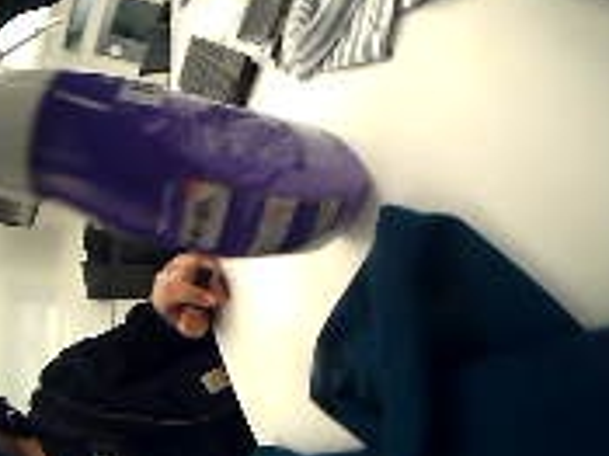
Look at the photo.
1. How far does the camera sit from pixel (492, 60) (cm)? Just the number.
7.6
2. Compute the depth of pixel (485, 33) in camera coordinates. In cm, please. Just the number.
7.6
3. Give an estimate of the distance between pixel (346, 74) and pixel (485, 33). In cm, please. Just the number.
8.4
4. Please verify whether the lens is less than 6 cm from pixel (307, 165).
No
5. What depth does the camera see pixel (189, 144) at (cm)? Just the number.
8.1
